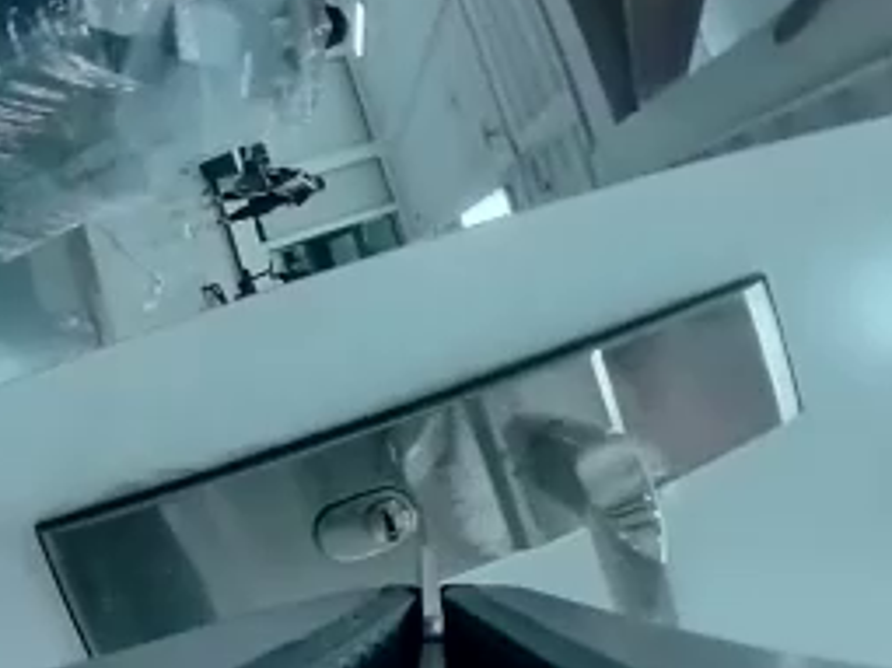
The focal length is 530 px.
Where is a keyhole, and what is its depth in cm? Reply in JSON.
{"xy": [365, 526], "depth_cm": 19.2}
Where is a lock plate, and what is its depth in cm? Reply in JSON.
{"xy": [218, 554], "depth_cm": 18.5}
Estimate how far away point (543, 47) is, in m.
2.481
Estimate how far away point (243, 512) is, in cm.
18.7
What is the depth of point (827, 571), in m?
0.233
